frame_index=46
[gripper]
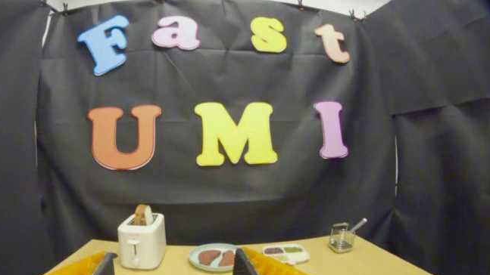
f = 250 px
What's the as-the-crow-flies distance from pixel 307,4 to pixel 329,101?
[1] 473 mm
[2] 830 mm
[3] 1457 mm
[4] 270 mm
2
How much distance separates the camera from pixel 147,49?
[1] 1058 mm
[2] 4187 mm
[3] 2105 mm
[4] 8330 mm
1
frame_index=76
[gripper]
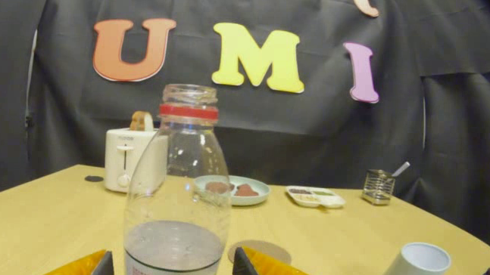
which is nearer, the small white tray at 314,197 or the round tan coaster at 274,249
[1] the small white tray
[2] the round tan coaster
2
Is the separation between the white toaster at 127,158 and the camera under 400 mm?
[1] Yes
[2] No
2
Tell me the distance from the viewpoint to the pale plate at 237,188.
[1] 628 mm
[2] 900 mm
1
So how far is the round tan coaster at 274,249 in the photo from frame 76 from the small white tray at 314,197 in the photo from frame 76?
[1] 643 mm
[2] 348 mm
2
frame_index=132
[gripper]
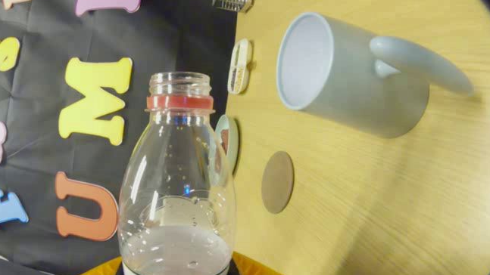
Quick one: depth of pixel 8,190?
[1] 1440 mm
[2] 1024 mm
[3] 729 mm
3
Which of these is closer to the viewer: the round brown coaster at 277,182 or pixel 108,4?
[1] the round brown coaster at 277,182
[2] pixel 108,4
1
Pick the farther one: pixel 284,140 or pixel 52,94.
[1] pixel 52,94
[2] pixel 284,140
1
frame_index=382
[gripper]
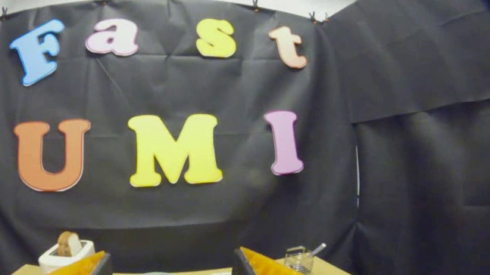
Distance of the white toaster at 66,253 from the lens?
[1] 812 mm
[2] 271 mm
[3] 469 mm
3
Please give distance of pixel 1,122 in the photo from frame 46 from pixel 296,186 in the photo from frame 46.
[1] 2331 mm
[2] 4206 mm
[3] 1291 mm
3
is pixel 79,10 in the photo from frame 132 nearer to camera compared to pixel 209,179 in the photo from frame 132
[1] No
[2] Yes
1
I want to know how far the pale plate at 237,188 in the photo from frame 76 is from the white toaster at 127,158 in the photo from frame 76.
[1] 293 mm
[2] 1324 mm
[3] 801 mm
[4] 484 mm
1
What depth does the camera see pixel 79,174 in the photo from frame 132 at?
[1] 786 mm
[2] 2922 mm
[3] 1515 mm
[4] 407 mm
1
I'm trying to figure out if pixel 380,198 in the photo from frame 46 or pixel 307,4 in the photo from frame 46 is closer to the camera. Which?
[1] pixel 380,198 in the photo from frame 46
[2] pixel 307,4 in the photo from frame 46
1
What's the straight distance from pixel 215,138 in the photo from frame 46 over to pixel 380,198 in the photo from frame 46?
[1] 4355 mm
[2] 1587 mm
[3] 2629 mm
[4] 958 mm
4
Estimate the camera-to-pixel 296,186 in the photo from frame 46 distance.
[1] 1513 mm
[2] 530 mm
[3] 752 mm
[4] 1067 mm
4
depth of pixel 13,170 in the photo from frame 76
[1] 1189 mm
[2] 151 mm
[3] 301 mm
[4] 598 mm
4
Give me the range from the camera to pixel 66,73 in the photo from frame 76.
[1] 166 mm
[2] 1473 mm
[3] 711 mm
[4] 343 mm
3
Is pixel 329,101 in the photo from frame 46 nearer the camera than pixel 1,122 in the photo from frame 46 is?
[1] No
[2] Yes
1
